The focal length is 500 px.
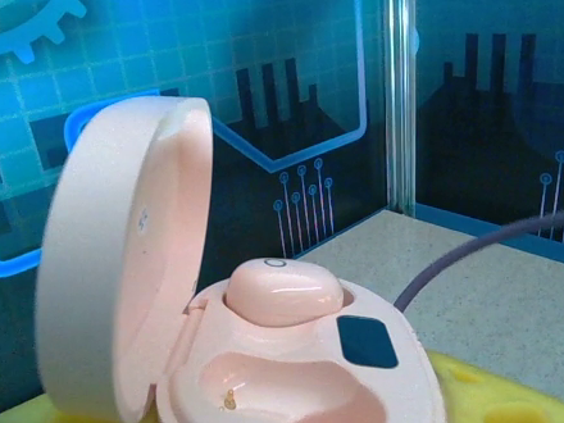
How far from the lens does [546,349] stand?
539 mm

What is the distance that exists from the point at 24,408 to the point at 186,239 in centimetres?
3.9

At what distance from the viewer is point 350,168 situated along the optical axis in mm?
850

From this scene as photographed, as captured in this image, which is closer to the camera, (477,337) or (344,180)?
(477,337)

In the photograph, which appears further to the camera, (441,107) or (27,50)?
(441,107)

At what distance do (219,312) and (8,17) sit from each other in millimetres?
503

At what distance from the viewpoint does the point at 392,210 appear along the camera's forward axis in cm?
93.6

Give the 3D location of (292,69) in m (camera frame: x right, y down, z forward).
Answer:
(0.016, -0.204, 0.713)

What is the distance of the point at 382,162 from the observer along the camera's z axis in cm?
90.3

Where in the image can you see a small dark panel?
(367,341)

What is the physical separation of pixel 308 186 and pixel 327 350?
0.727m

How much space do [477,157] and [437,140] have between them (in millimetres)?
77

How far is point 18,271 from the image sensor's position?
535mm

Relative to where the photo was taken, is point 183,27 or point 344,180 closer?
point 183,27

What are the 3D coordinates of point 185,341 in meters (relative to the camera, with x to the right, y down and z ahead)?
(-0.014, 0.019, 0.076)

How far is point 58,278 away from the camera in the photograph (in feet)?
0.154

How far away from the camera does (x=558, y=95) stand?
0.676 meters

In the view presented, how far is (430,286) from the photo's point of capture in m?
0.670
